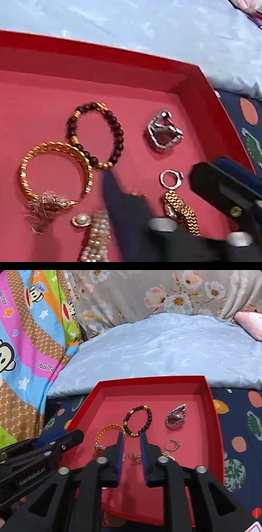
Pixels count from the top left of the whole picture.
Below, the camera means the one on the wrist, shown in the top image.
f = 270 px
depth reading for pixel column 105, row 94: 28.4 cm
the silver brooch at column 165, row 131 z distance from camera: 26.5 cm
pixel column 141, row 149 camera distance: 26.2 cm
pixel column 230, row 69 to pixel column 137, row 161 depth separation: 14.9 cm
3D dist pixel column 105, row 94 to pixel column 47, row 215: 14.9 cm
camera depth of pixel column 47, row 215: 17.8 cm
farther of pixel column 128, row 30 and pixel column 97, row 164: Pixel column 128, row 30
